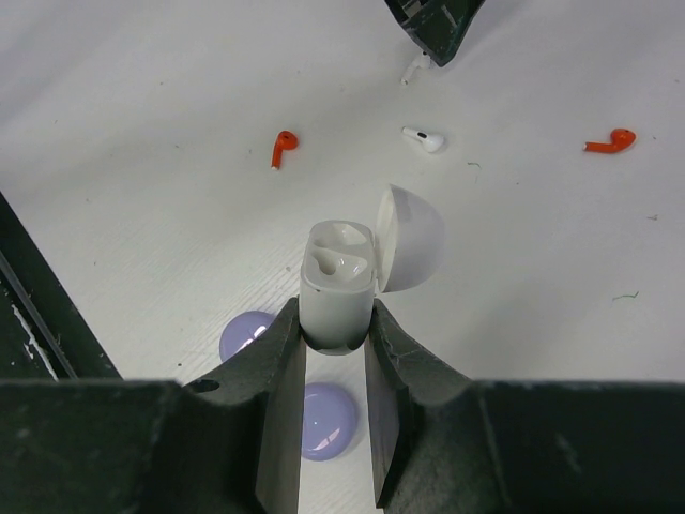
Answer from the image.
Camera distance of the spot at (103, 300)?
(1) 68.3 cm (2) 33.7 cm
2
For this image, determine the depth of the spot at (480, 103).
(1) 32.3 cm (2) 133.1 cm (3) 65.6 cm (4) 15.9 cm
1
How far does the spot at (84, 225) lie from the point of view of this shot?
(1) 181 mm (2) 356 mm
2
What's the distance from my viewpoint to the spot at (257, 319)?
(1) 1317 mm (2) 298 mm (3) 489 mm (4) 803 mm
2
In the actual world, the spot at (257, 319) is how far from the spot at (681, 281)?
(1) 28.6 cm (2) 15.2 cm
1
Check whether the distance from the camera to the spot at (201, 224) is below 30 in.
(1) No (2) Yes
2
